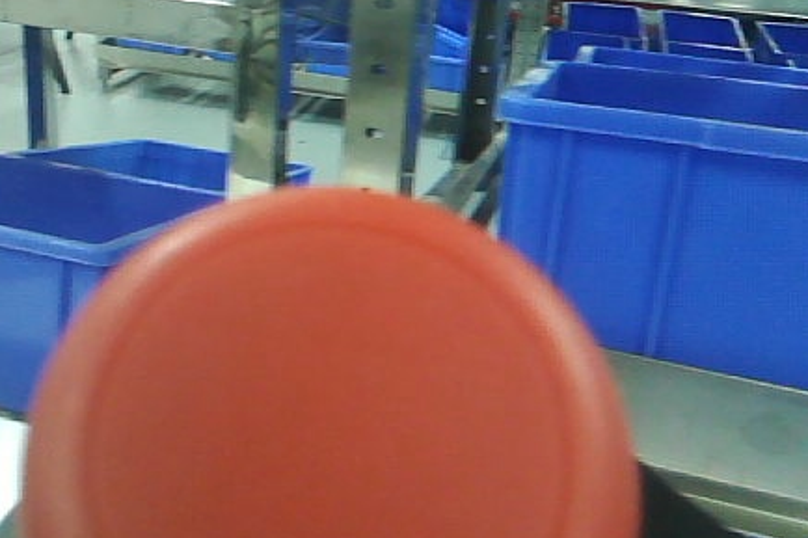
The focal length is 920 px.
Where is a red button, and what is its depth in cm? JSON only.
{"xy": [337, 436], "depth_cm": 6.9}
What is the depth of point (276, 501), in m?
0.067
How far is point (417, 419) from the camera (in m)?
0.070
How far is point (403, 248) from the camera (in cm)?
7.6
